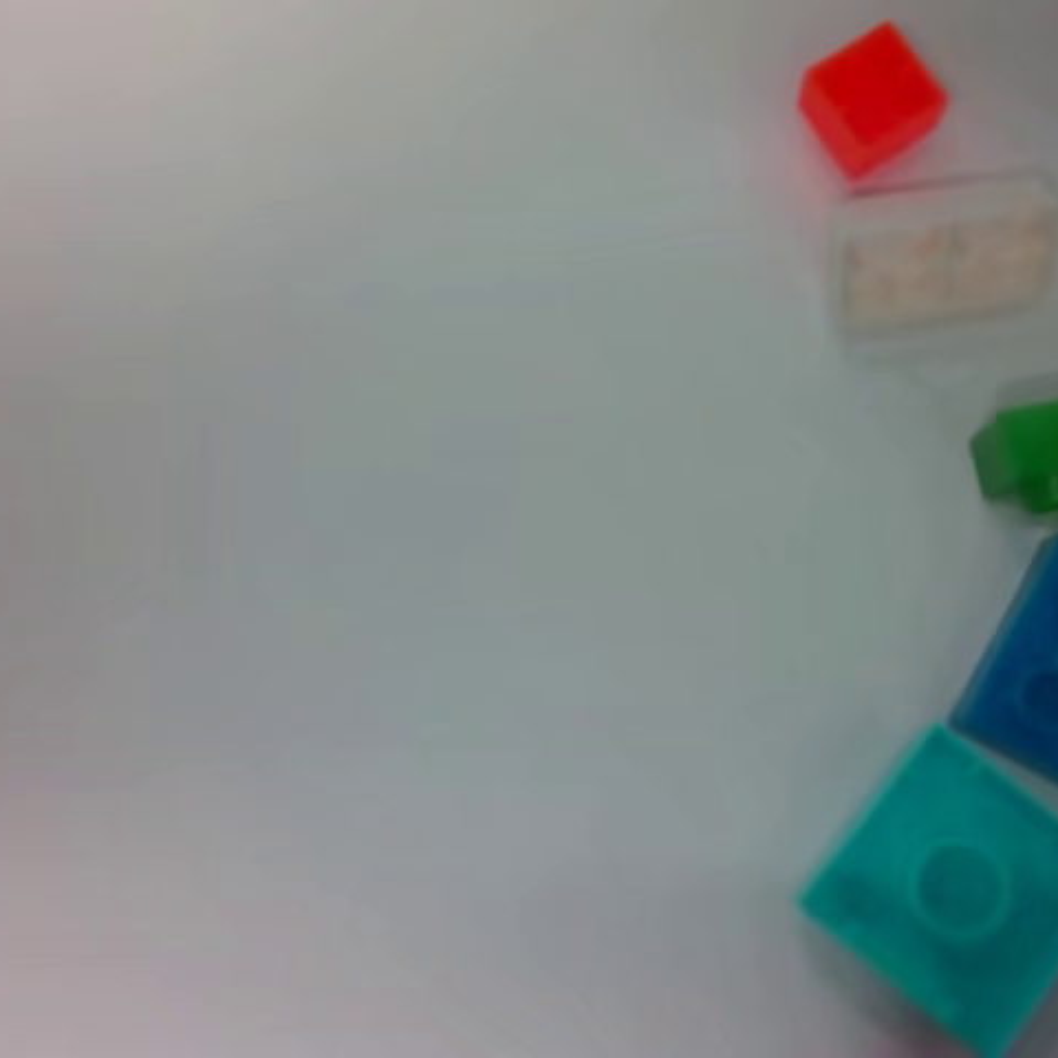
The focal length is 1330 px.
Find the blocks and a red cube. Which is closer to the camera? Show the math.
Blocks: at (964, 887), depth ≈ 17.8 cm
Red cube: at (869, 98), depth ≈ 20.0 cm
Compare the depths: 17.8 < 20.0
Closer to the camera: blocks
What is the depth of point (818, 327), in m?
0.204
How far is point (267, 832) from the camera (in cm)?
19.1
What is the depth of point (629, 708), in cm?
19.3
